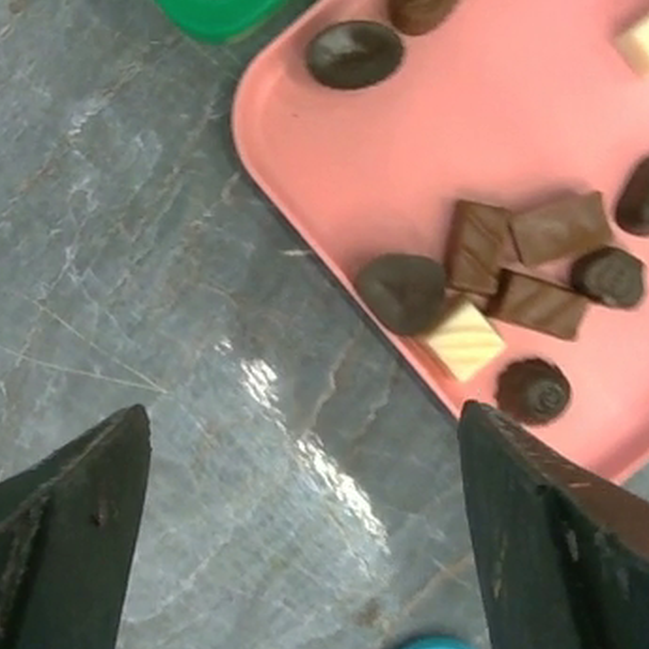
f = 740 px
Query: Actual length of the chocolate near (570, 224), please. Measure in inches. Just the number.
Result: 1.4
Query: Does the chocolate near (570, 224) fit in 1.6 inches of space side to side?
Result: Yes
Query: How far away from the viewer does the chocolate near (570, 224) sit in inches? Just the number.
Result: 11.0
